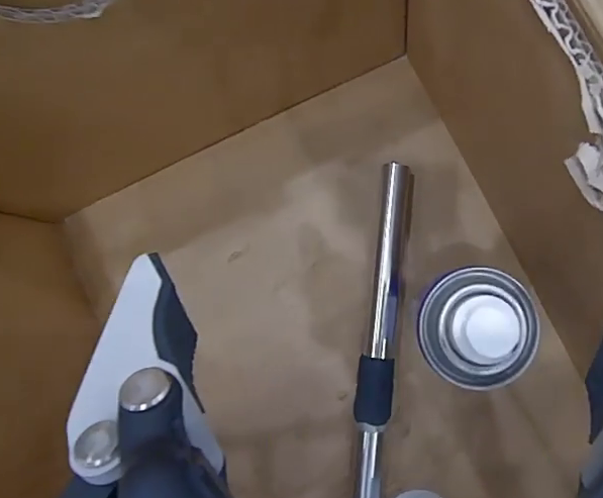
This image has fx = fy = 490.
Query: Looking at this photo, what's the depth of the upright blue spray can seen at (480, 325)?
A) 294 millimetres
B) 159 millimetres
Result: B
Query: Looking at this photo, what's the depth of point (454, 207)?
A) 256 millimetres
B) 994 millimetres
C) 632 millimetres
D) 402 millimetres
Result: A
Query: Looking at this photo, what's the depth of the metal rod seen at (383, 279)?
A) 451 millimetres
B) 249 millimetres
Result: B
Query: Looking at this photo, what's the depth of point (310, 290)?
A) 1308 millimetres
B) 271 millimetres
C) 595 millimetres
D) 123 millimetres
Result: B
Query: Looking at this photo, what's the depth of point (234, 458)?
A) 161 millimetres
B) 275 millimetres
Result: B
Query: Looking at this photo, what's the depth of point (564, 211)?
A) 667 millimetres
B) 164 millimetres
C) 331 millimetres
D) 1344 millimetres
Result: B
